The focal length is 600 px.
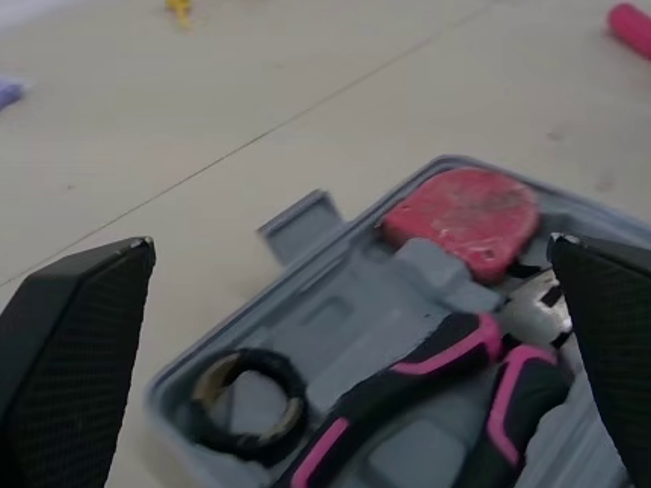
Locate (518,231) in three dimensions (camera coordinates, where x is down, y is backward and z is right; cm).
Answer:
(-0.5, -25.3, 8.1)

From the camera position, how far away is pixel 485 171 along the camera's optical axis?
0.932ft

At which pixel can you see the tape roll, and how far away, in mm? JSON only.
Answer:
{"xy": [233, 395], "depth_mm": 215}

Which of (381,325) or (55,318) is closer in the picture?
(55,318)

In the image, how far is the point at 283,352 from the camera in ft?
0.755

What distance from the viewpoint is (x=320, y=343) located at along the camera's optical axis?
0.231 m

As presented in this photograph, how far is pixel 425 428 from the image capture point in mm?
200

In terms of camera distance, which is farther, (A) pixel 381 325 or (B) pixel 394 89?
(B) pixel 394 89

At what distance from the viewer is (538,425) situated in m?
0.192

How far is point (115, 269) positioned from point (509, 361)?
0.159 metres

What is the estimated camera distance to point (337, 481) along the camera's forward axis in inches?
7.42

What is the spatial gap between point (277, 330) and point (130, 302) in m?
0.149

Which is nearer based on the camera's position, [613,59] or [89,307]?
[89,307]

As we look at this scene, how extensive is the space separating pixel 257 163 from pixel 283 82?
0.112 metres

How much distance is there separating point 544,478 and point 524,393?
28 mm

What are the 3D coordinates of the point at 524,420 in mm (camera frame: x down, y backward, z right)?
(55, -191, 62)

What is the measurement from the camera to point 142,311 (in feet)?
0.313

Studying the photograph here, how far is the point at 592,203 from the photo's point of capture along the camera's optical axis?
0.264 meters
